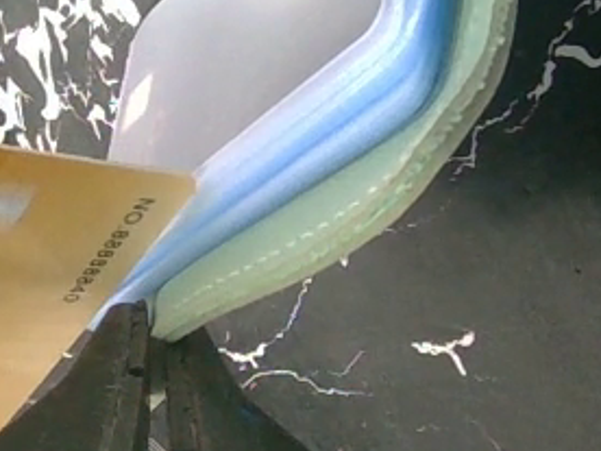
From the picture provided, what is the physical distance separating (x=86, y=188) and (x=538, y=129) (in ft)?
0.231

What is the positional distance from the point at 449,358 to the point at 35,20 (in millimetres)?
153

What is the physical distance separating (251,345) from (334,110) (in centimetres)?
13.1

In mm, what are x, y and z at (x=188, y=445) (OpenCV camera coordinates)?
(-11, 21, 91)

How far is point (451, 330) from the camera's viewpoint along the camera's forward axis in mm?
177

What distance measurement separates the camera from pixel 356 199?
10.8 centimetres

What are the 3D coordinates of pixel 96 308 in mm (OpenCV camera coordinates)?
(-32, 13, 143)

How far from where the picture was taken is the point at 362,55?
106 mm

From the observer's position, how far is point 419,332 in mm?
184

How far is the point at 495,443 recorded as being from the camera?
0.587ft

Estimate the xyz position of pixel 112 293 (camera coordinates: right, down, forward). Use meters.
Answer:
(-0.029, 0.010, 0.141)

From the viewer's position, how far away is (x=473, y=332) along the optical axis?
17.3 centimetres

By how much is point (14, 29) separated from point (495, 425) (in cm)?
17.7

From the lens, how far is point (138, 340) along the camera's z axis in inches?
4.87

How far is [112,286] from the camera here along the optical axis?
140 millimetres

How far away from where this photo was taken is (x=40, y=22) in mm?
257
